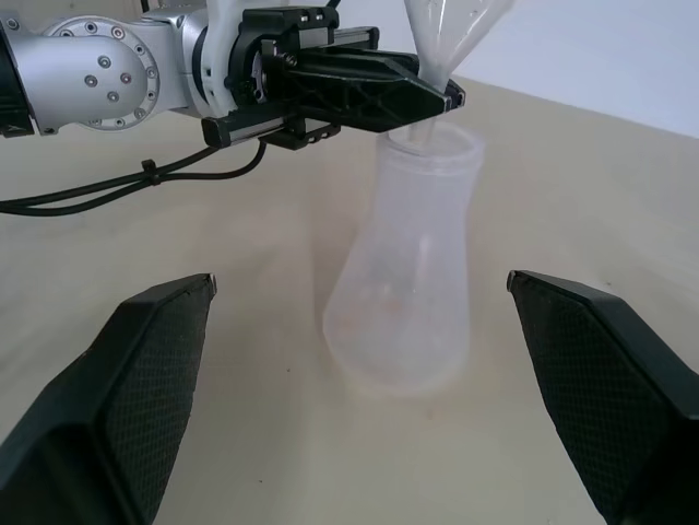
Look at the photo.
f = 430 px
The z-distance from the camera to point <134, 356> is 63 millimetres.
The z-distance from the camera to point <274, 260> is 282 millimetres.
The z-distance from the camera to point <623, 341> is 66 millimetres.
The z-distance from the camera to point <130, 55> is 192 millimetres.
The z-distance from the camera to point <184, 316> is 82 millimetres.
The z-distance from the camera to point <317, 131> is 193 millimetres.
